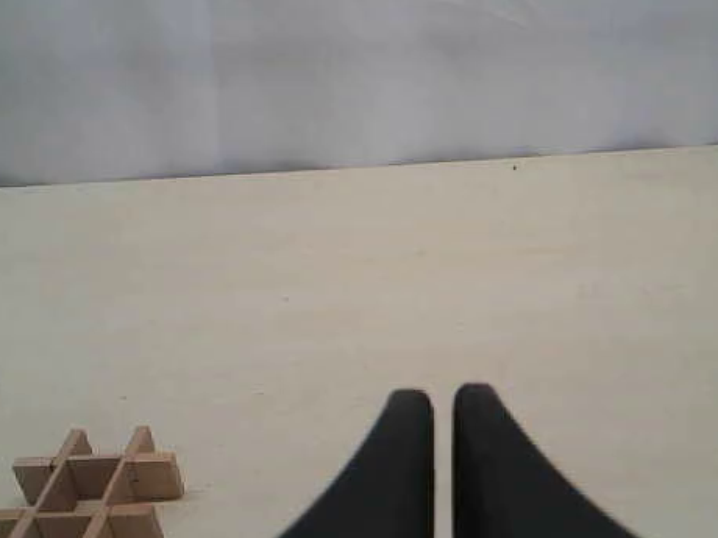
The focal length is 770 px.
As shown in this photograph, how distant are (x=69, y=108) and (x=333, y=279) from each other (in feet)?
1.008

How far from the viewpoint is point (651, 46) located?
652 mm

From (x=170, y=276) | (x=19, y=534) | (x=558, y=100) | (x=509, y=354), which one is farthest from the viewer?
(x=558, y=100)

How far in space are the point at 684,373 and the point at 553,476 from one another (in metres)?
0.380

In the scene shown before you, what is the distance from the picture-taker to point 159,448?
409 mm

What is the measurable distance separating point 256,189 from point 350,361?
0.273 m

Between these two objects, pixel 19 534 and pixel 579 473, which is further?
pixel 579 473

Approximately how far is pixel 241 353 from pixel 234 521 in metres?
0.131

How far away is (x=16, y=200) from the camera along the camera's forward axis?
0.696m

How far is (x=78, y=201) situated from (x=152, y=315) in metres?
0.215

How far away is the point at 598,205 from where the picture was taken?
61.7 cm

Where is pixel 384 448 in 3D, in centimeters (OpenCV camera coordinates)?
(0.3, 2.2, 9.5)

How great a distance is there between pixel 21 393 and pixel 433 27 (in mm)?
418

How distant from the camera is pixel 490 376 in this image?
438 mm

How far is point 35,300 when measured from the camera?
54.7cm

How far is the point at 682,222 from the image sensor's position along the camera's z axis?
1.908 ft

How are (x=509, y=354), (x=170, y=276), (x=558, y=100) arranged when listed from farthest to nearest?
(x=558, y=100) → (x=170, y=276) → (x=509, y=354)

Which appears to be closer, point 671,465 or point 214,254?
point 671,465

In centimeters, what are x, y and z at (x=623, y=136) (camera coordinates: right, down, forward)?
(24.5, -12.3, 70.0)

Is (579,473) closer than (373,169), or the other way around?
(579,473)

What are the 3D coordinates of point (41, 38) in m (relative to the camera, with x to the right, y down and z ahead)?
(-0.257, -0.188, 0.650)

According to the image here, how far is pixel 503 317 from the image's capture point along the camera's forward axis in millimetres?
487

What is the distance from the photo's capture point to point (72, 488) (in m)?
0.371
